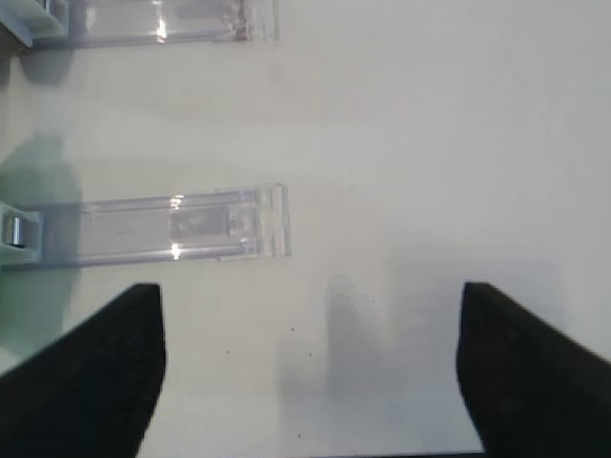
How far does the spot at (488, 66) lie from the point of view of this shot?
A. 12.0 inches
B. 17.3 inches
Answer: A
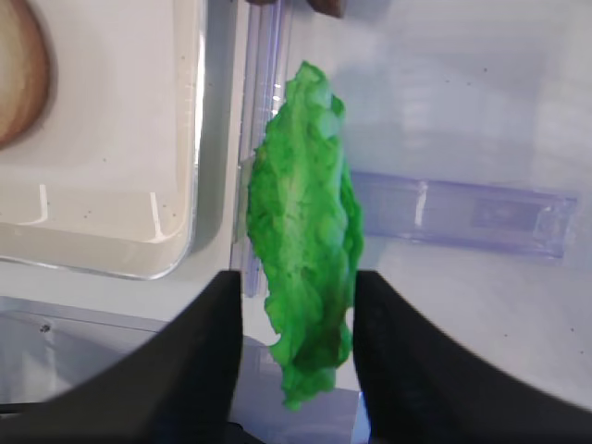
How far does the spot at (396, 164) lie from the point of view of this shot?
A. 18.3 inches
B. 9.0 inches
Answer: B
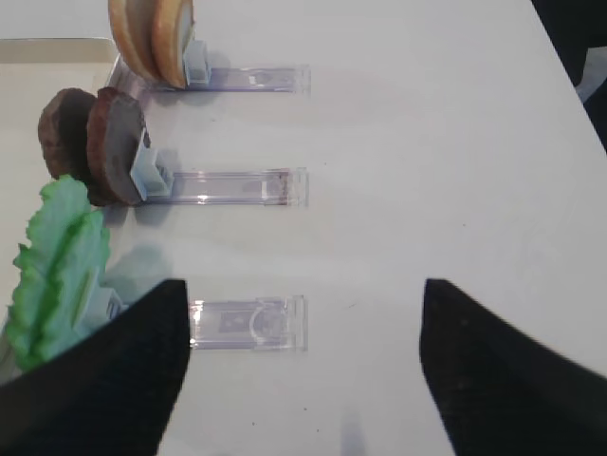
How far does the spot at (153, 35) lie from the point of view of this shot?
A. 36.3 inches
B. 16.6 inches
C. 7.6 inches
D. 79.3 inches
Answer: B
